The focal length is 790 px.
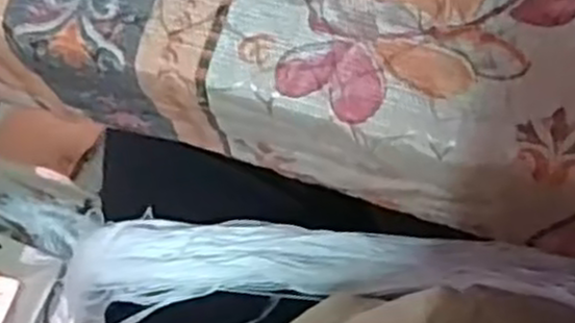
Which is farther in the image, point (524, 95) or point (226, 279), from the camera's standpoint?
point (226, 279)

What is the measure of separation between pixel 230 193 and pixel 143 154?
0.241 ft

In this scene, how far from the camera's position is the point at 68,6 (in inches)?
14.61

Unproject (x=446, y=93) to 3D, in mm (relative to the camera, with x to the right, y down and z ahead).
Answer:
(72, -31, 353)

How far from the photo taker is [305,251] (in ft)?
1.70

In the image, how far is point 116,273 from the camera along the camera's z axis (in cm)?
53.8

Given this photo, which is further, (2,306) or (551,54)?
(2,306)

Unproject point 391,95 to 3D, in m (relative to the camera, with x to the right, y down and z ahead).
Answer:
(0.047, -0.030, 0.355)

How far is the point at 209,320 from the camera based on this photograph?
56.1cm

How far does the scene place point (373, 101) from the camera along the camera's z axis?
35.4 cm

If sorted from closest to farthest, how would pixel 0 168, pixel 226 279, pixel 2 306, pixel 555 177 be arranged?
pixel 555 177
pixel 226 279
pixel 2 306
pixel 0 168

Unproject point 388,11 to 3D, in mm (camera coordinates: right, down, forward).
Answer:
(47, -70, 368)

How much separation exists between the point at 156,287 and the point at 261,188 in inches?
4.32

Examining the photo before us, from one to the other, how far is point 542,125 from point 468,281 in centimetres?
17.2

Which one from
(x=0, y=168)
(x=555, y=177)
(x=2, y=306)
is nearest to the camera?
(x=555, y=177)

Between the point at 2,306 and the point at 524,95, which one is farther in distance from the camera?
the point at 2,306

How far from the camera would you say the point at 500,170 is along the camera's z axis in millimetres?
347

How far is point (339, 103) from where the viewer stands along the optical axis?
35.4 centimetres

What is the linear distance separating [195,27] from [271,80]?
43 millimetres

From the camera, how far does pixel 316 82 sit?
0.36 metres

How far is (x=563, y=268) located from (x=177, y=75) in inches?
11.61

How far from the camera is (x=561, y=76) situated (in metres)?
0.35

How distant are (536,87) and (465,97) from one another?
34 millimetres
